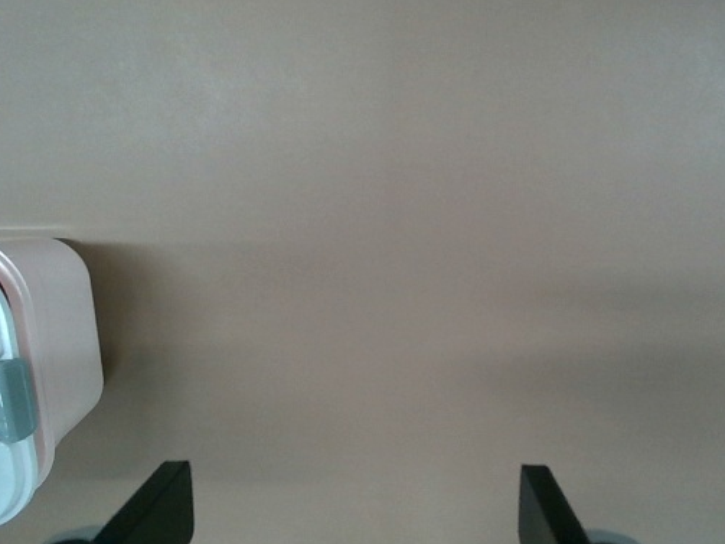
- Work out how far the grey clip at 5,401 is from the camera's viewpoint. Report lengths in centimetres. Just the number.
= 45.5
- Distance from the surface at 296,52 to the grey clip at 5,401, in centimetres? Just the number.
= 38.8
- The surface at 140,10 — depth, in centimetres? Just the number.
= 54.1
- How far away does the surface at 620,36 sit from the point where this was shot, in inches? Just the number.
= 19.8
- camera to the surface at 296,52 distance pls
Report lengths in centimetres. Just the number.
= 53.4
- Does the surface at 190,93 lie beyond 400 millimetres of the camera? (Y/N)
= Y.
